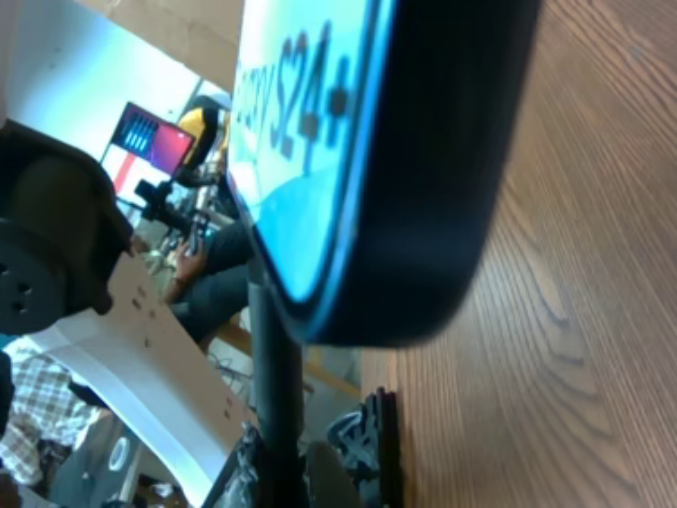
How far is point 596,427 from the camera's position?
37.9cm

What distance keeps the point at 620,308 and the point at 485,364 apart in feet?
0.403

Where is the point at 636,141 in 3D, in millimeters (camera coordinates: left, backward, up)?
(-232, -470, 88)

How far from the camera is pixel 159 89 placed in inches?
135.49

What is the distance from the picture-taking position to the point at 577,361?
418 millimetres

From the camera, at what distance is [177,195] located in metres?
2.291

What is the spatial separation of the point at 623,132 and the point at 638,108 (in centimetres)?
2.2

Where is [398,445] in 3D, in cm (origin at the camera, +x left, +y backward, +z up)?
(-5.4, -53.4, -17.4)

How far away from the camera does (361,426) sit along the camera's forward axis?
0.568 metres

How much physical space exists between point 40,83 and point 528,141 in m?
3.649

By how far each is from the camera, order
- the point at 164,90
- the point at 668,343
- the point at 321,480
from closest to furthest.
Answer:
the point at 321,480 < the point at 668,343 < the point at 164,90

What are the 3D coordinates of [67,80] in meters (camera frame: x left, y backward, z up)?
(1.658, -3.458, 1.063)

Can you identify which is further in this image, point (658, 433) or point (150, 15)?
point (150, 15)

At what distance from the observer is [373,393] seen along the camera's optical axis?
58.2 cm

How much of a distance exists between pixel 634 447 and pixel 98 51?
3682 mm

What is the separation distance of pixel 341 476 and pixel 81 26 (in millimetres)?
3865

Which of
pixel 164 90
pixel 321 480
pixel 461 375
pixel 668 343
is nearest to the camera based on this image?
pixel 321 480

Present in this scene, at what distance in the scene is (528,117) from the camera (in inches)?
24.24

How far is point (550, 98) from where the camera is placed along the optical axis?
1.974 feet

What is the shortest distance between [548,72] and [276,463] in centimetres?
63.0

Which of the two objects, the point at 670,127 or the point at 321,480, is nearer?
the point at 321,480

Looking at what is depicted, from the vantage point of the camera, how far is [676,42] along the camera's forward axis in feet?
1.592

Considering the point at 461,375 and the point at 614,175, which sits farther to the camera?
the point at 461,375
